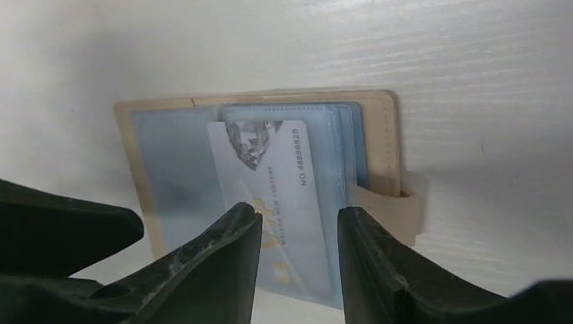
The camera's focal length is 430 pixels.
Compared with the spot at pixel (512, 99), is the card located at (269, 177) closer to the camera?

no

What depth would a depth sensor at the camera report for the spot at pixel (312, 183)? A rough figure will do.

Around 19 cm.

What distance separates the spot at pixel (110, 118) from the camera? A rough figure will do.

Estimated at 26 cm.

Which lies at the greater depth: the spot at pixel (477, 89) or the spot at pixel (89, 277)?

The spot at pixel (89, 277), I'd say.

which of the spot at pixel (277, 248) and the spot at pixel (512, 157) does the camera see from farther away

I'd go with the spot at pixel (277, 248).

